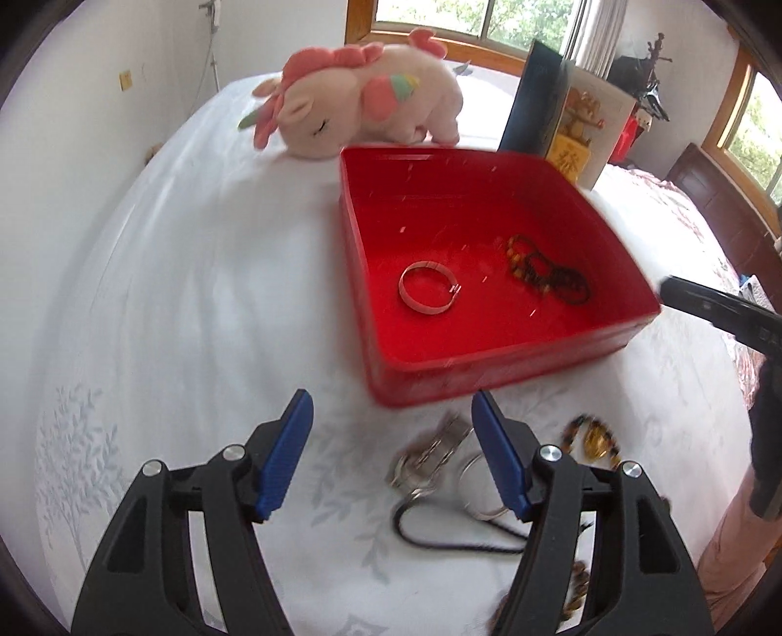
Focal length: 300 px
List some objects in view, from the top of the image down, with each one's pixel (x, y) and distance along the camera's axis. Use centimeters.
1. pink unicorn plush toy: [323, 101]; 26.8 cm
2. red plastic tray: [459, 210]; 31.6 cm
3. beaded bracelet: [598, 442]; 18.3 cm
4. black cord necklace: [406, 505]; 16.0 cm

